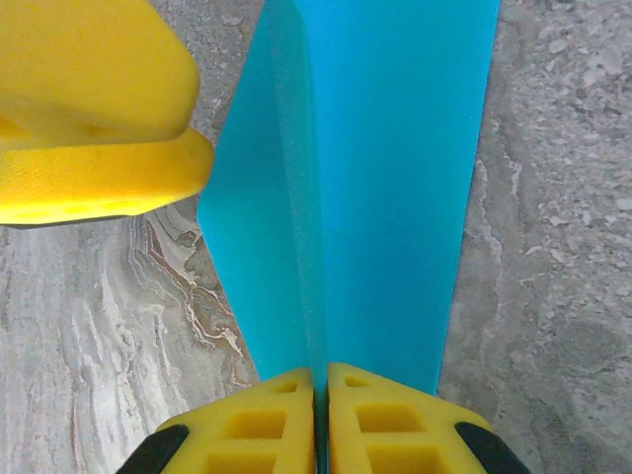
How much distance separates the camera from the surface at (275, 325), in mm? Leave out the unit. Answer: 113
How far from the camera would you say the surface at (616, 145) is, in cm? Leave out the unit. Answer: 8.8
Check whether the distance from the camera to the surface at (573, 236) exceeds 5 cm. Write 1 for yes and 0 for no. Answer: 1
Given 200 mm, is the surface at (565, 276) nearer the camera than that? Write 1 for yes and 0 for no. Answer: 1
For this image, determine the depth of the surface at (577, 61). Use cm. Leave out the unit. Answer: 9.7
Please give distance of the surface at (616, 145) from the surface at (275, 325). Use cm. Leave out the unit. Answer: 9.7
